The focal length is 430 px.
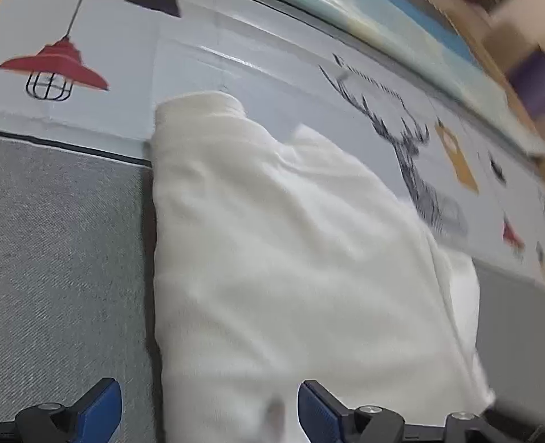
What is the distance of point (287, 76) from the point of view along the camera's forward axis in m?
0.42

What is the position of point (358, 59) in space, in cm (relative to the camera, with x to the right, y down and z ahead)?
(12.6, -23.1, 56.9)

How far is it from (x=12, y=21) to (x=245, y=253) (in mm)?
263

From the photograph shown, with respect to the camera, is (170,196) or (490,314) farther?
(490,314)

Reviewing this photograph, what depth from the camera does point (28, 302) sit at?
17.0 centimetres

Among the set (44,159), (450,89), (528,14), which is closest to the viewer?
(44,159)

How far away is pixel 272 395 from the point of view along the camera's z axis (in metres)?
0.16

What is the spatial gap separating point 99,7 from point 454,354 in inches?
15.01

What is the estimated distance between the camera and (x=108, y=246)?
210mm

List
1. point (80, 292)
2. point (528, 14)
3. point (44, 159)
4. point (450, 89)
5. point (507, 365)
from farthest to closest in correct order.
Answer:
1. point (528, 14)
2. point (450, 89)
3. point (507, 365)
4. point (44, 159)
5. point (80, 292)

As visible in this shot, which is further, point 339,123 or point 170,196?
point 339,123

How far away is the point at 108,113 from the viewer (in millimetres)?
260

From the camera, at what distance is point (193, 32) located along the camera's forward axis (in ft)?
1.23

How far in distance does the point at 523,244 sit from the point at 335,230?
548mm

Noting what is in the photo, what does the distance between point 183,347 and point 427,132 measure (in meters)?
0.52

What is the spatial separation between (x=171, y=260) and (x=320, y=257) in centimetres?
7.0

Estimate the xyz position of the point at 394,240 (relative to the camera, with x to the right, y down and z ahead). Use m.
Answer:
(0.069, 0.009, 0.235)

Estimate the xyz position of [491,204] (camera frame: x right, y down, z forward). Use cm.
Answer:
(33.7, -3.7, 59.2)

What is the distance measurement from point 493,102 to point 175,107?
3.343 ft

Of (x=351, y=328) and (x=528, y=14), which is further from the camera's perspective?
(x=528, y=14)

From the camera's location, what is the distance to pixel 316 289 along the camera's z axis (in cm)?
19.3

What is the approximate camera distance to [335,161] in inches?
9.70

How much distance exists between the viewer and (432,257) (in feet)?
0.81
